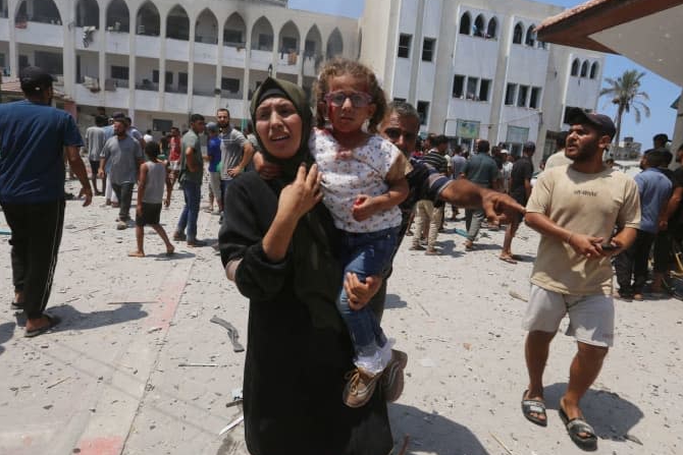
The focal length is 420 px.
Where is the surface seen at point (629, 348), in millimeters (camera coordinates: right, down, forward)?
(2821, 1185, 4111)

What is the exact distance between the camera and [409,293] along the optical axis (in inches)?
210

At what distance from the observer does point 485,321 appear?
15.1ft

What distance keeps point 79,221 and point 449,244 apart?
712 cm

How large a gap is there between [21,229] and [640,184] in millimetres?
6905

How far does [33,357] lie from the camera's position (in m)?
3.23

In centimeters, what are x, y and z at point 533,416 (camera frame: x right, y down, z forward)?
(131, 129, 287)

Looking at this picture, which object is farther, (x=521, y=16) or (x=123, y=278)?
(x=521, y=16)

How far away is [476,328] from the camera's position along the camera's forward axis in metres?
4.38

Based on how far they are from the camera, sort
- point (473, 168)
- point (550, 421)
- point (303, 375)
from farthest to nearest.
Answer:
point (473, 168) > point (550, 421) > point (303, 375)

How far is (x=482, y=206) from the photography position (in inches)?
62.6

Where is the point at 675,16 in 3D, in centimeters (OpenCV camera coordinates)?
(441, -279, 541)

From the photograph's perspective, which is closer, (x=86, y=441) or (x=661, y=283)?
(x=86, y=441)

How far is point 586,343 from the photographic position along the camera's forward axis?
2.67 meters

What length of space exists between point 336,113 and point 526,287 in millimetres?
5259

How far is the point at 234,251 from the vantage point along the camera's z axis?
1462 millimetres

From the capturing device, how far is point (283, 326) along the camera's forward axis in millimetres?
1526

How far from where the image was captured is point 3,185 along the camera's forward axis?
135 inches

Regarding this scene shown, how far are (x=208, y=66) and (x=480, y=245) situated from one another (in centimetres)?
2819

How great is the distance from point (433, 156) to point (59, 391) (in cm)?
361

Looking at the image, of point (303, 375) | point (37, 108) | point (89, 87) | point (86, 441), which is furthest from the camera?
point (89, 87)

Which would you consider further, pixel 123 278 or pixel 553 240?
pixel 123 278

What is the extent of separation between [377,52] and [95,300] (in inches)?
1059
